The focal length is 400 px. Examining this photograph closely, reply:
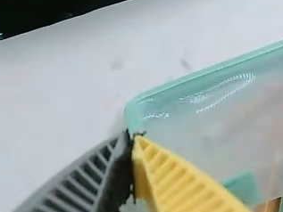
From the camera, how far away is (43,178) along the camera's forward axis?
301mm

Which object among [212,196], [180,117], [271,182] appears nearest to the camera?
[212,196]

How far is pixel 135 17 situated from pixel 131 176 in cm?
33.8

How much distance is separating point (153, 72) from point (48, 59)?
12.4cm

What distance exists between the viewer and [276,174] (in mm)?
256

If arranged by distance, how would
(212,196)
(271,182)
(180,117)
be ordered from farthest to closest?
(180,117), (271,182), (212,196)

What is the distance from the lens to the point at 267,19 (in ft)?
1.27

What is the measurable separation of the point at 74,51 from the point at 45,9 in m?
0.20

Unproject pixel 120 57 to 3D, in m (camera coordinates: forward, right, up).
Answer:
(0.395, -0.020, 0.048)

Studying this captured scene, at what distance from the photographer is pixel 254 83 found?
12.71 inches

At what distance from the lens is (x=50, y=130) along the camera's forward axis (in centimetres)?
33.9

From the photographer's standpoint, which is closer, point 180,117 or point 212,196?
point 212,196

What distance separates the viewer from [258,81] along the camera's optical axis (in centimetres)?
32.4

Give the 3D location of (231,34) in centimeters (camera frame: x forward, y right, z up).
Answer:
(38.2, 8.7, 6.9)

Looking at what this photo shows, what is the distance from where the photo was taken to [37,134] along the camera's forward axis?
13.37 inches

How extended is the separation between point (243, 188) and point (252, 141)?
0.04m

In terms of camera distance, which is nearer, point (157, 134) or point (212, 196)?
point (212, 196)

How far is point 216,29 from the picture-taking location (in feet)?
1.29

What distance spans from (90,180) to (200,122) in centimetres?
20.4

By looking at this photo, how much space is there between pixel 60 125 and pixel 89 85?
52 mm

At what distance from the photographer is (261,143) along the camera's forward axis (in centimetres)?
27.8

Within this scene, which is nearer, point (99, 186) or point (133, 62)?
point (99, 186)

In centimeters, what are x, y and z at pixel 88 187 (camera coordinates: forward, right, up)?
(11.1, -1.4, -2.2)
